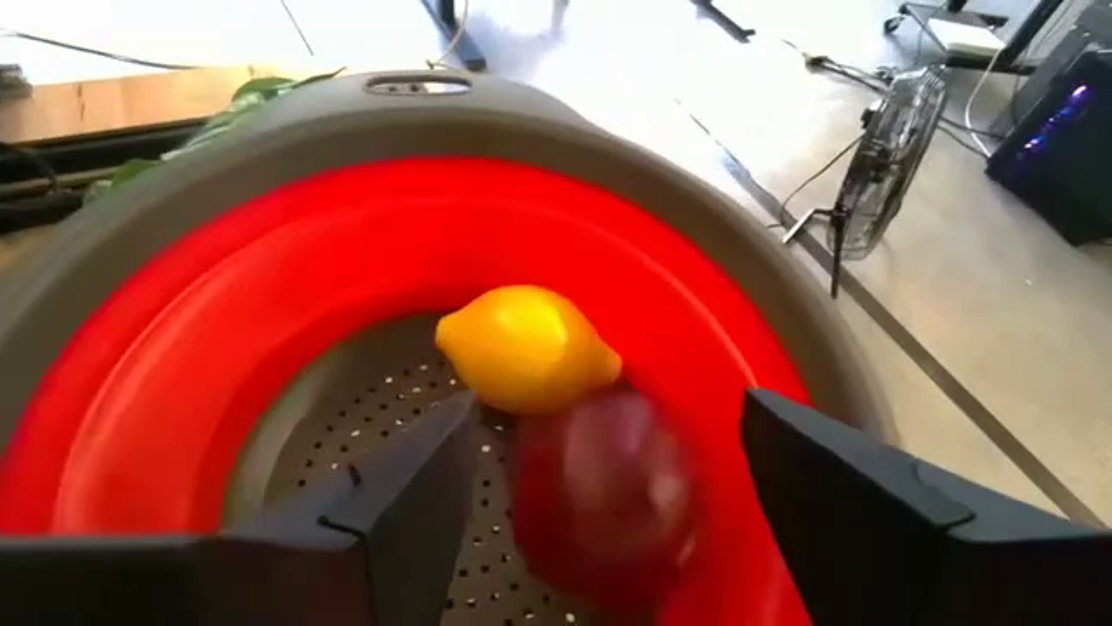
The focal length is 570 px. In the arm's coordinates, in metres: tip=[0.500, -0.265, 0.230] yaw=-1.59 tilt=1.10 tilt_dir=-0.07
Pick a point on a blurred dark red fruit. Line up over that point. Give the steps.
Blurred dark red fruit: at (608, 479)
Where the gripper would land: (579, 539)
Gap right in the image ~ 0.009 m
Gap up in the image ~ 0.015 m
Image right, in the arm's axes = (cos(yaw), sin(yaw)) = (cos(-1.59), sin(-1.59)) = (-0.019, -1.000)
Image up, in the arm's axes = (-sin(yaw), cos(yaw)) = (1.000, -0.019)
Move = gap right * image right + gap up * image up = 0.009 * (-0.019, -1.000) + 0.015 * (1.000, -0.019) = (0.015, -0.009) m
Goal = tip + move = (0.500, -0.265) + (0.015, -0.009) = (0.515, -0.274) m
Distance to move = sqrt(0.015**2 + (-0.009)**2) = 0.017 m
Already lined up (within 0.02 m)? 0.017 < 0.02, so yes
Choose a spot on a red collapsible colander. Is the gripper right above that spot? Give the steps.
Red collapsible colander: at (158, 372)
Where the gripper would land: (579, 539)
Gap right in the image ~ -0.110 m
Gap up in the image ~ 0.025 m
Image right, in the arm's axes = (cos(yaw), sin(yaw)) = (cos(-1.59), sin(-1.59)) = (-0.019, -1.000)
Image up, in the arm's axes = (-sin(yaw), cos(yaw)) = (1.000, -0.019)
Move = gap right * image right + gap up * image up = -0.110 * (-0.019, -1.000) + 0.025 * (1.000, -0.019) = (0.027, 0.110) m
Goal = tip + move = (0.500, -0.265) + (0.027, 0.110) = (0.527, -0.155) m
Distance to move = sqrt(0.027**2 + 0.110**2) = 0.113 m
Lined up (within 0.02 m)? 0.113 >= 0.02, so no
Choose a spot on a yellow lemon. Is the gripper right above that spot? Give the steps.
Yellow lemon: at (523, 350)
Where the gripper would land: (579, 539)
Gap right in the image ~ -0.019 m
Gap up in the image ~ 0.049 m
Image right, in the arm's axes = (cos(yaw), sin(yaw)) = (cos(-1.59), sin(-1.59)) = (-0.019, -1.000)
Image up, in the arm's axes = (-sin(yaw), cos(yaw)) = (1.000, -0.019)
Move = gap right * image right + gap up * image up = -0.019 * (-0.019, -1.000) + 0.049 * (1.000, -0.019) = (0.049, 0.018) m
Goal = tip + move = (0.500, -0.265) + (0.049, 0.018) = (0.549, -0.247) m
Distance to move = sqrt(0.049**2 + 0.018**2) = 0.052 m
Lined up (within 0.02 m)? 0.052 >= 0.02, so no
